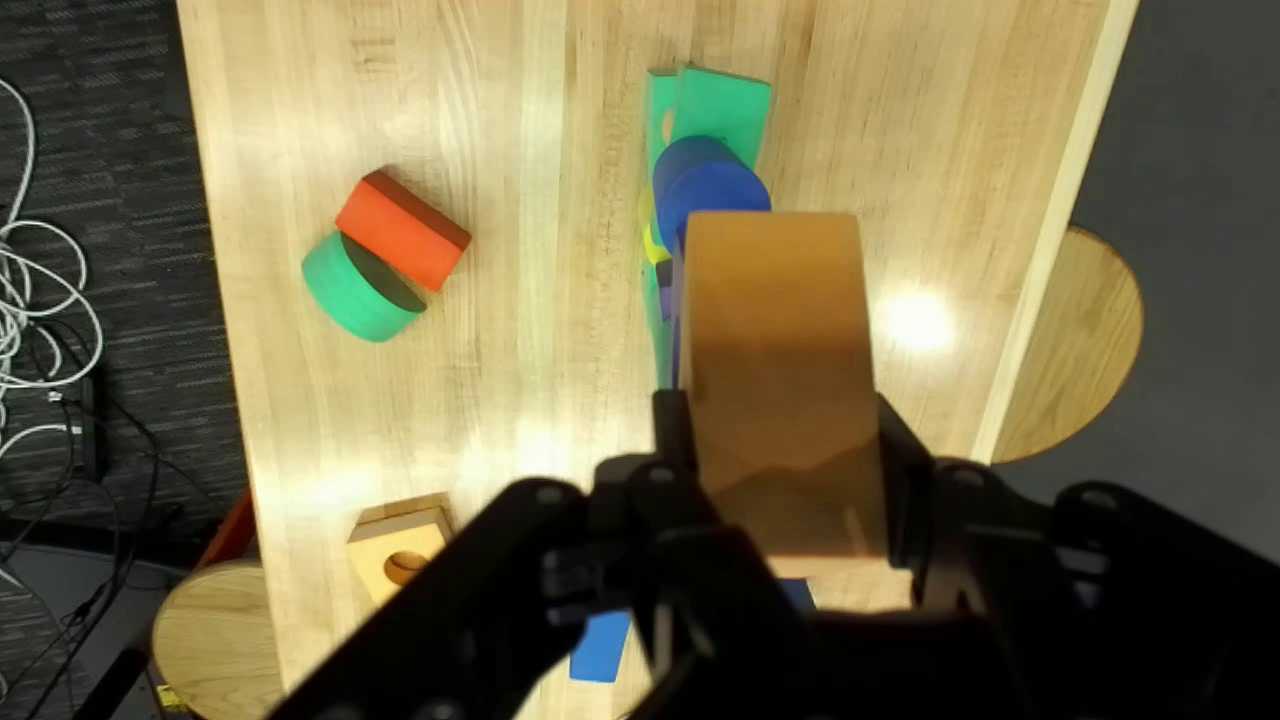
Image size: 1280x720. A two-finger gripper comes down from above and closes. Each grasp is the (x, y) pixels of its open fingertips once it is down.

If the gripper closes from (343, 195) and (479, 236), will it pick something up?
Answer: Yes

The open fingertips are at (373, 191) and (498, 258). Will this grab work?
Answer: No

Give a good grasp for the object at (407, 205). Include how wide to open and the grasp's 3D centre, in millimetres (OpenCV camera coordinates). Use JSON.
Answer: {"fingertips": [[345, 190], [474, 252]], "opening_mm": 90, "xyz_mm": [-153, -92, 490]}

